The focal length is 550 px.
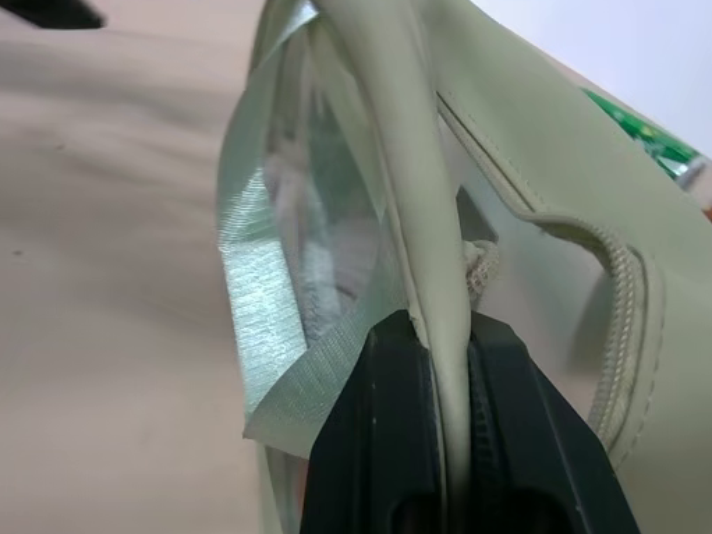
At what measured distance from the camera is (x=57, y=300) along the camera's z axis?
9.59 inches

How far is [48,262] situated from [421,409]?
0.245 m

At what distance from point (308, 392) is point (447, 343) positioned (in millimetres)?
47

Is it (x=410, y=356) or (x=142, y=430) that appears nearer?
(x=410, y=356)

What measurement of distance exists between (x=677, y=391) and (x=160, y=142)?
0.341 metres

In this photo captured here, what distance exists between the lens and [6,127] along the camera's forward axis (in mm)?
328

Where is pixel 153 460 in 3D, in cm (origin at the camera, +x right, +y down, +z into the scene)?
(-7.2, 7.0, 20.0)

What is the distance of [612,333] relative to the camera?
0.267 feet

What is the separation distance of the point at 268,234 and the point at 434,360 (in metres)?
0.125

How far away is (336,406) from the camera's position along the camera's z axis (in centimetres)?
7.0

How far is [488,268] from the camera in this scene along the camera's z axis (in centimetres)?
9.6

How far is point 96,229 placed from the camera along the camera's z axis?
28.4 cm

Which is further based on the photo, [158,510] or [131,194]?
[131,194]

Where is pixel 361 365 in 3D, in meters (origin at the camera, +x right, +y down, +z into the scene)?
(0.001, 0.013, 0.074)

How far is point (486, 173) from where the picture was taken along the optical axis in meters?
0.110

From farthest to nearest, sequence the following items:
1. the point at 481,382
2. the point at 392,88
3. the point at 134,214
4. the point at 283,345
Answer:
1. the point at 134,214
2. the point at 283,345
3. the point at 392,88
4. the point at 481,382

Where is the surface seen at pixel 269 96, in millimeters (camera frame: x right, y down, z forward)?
(-29, -57, 185)

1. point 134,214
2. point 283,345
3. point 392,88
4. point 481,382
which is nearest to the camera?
point 481,382

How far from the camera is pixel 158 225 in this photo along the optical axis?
29.7 cm

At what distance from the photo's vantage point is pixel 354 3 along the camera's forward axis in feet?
0.389

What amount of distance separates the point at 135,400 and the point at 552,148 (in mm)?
179

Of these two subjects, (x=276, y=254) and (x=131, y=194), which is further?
(x=131, y=194)

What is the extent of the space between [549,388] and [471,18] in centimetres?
9.8
